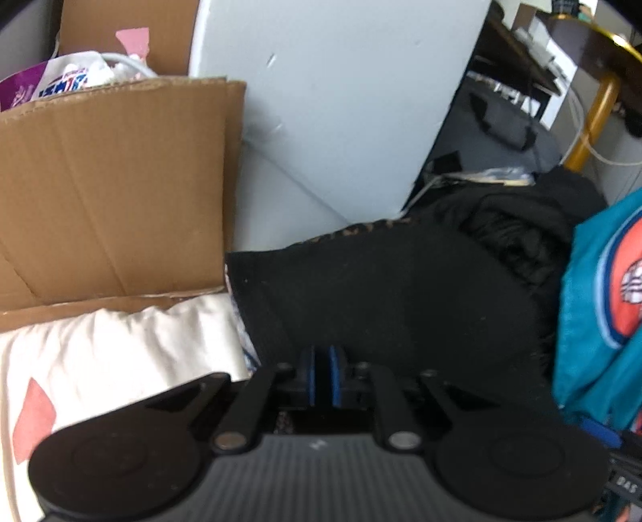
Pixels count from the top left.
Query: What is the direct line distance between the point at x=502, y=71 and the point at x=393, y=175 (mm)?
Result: Approximately 486mm.
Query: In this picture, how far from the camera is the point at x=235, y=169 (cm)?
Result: Estimated at 21.0cm.
